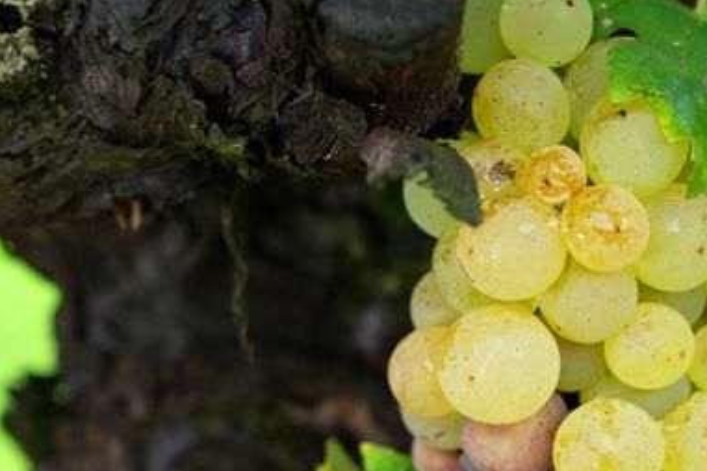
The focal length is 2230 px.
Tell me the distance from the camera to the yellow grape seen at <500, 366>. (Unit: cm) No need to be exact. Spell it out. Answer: Twenty-six centimetres
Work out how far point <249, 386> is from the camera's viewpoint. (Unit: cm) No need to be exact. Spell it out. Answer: Thirty-nine centimetres
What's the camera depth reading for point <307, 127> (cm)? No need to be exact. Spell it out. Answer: Twenty-six centimetres
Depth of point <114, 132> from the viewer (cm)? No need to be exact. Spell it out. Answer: Twenty-eight centimetres
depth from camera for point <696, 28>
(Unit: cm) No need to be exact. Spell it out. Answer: Twenty-eight centimetres
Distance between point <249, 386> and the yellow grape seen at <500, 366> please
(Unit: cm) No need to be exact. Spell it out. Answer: Fourteen centimetres
